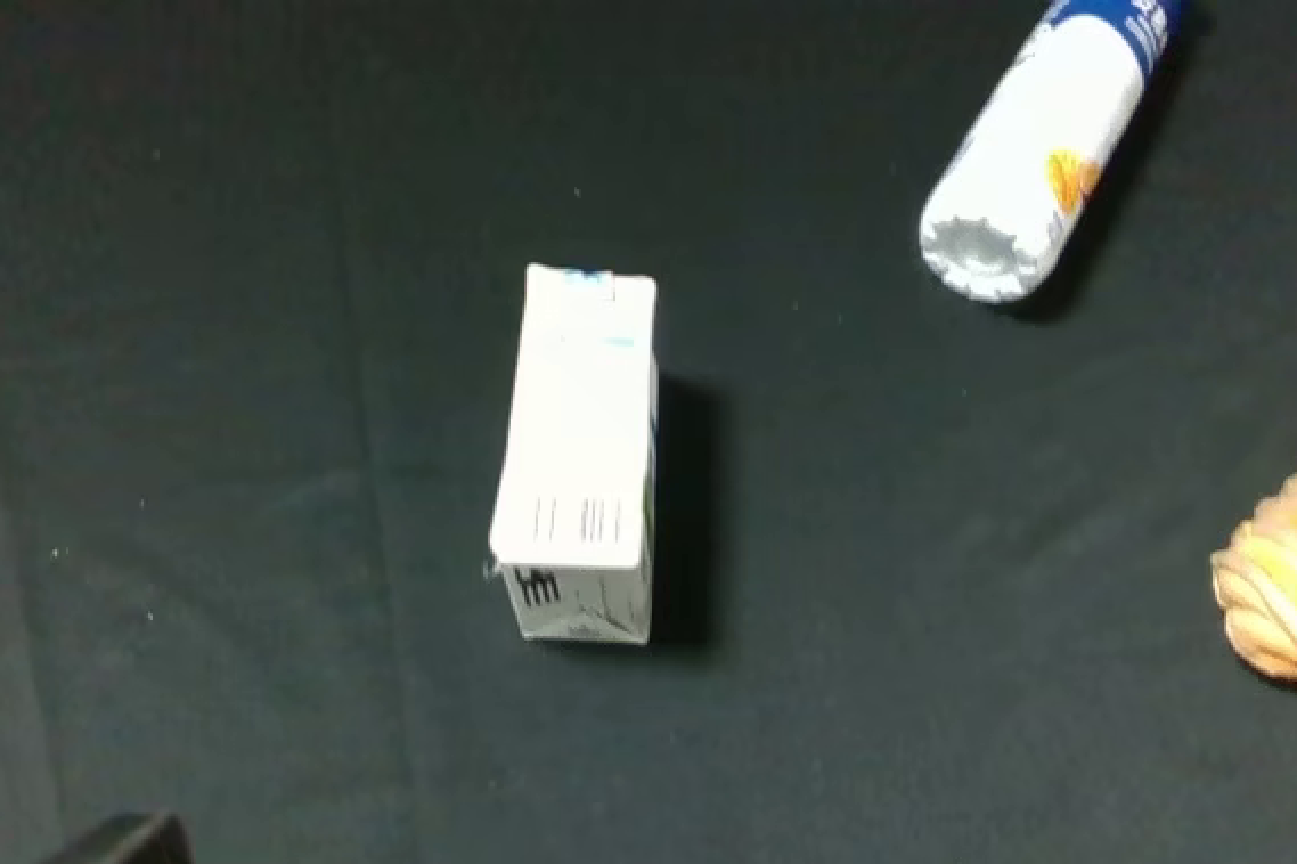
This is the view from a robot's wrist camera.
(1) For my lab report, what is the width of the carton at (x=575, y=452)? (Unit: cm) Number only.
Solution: 4.3
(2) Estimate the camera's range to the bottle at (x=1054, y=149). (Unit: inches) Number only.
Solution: 19.1
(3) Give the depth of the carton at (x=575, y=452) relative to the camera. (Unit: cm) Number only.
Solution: 40.6
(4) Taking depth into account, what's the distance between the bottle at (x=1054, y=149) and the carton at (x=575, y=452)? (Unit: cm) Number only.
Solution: 21.0
